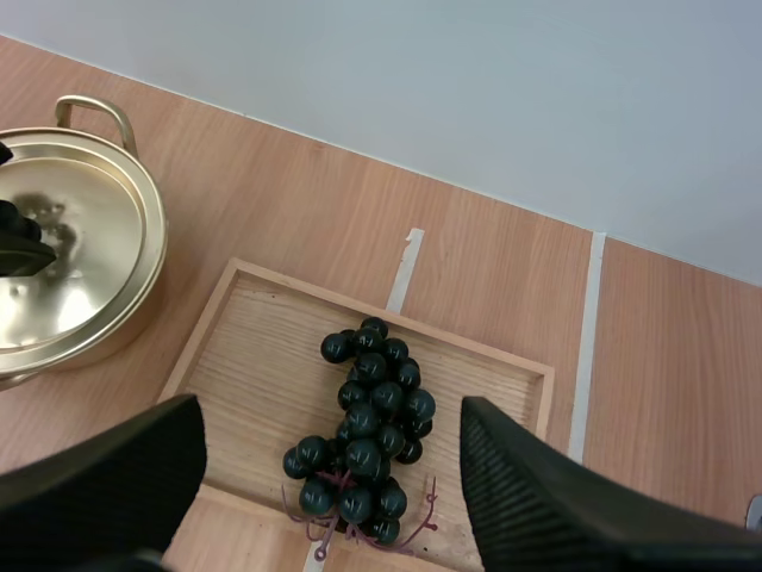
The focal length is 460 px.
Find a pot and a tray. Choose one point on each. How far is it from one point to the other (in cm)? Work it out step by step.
Pot: pixel (88, 191), depth ≈ 29.9 cm
Tray: pixel (260, 378), depth ≈ 33.3 cm
Gap in the image plane ≈ 16.5 cm
Depth gap = 33.3 - 29.9 = 3.4 cm
Straight-line distance = √(gap in the image plane² + depth gap²) = √(16.5² + 3.4²) = 16.8 cm
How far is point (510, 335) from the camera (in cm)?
37.9
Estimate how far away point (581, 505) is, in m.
0.063
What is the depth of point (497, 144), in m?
0.375
